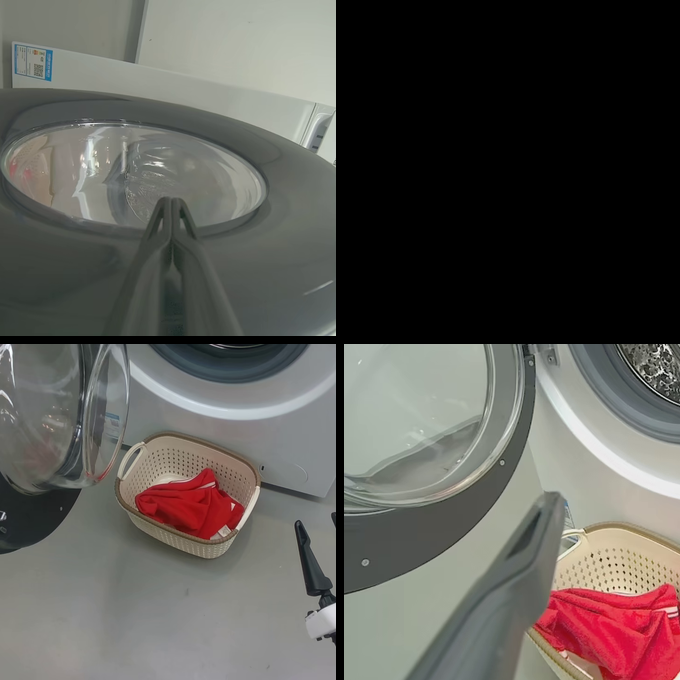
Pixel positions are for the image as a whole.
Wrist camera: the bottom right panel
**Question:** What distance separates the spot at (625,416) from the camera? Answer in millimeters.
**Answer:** Roughly 555mm from the viewpoint.

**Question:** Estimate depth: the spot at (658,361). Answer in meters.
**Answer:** The spot at (658,361) sits about 0.509m away.

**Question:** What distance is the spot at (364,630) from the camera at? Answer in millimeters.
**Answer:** 865mm.

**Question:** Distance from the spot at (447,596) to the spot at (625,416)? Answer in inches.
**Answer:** Around 20.4in.

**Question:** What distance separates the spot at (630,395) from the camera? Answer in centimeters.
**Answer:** It's about 55.7cm away.

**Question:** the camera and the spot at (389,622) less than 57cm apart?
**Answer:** no

